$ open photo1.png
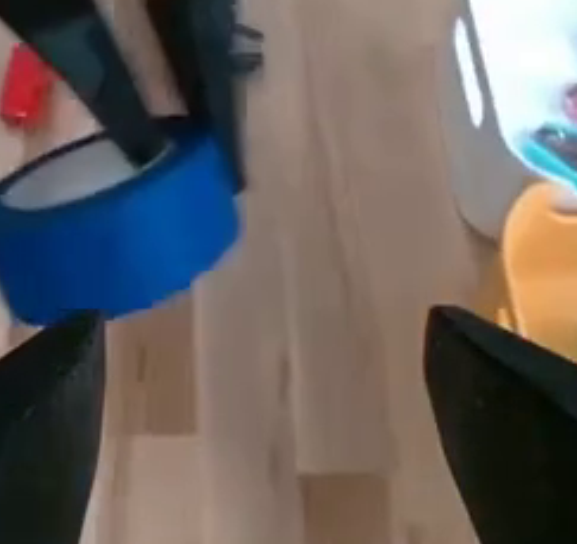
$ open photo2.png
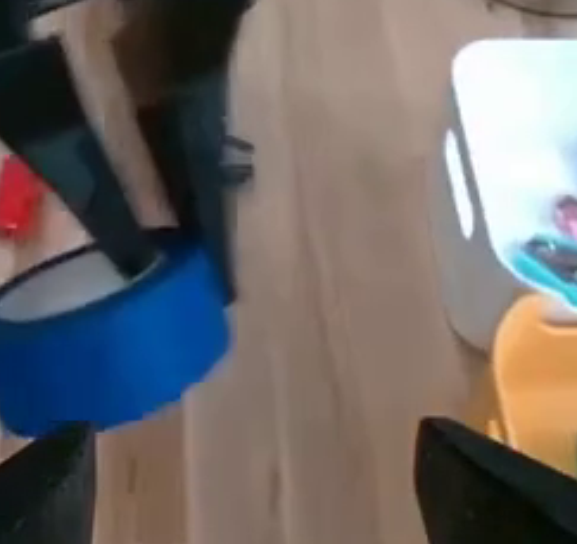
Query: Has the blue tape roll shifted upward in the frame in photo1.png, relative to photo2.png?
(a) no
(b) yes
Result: b
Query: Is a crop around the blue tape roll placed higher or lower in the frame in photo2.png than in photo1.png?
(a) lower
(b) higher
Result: a
